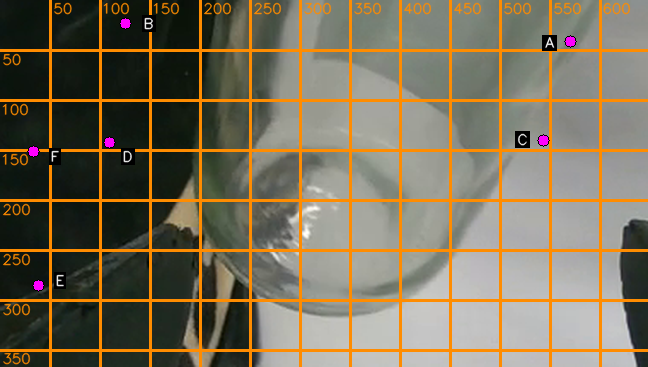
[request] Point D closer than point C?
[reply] nope
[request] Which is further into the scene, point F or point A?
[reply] point F
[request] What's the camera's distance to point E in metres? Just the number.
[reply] 0.409
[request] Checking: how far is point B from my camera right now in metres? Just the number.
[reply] 0.414
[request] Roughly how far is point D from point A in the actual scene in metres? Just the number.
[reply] 0.243
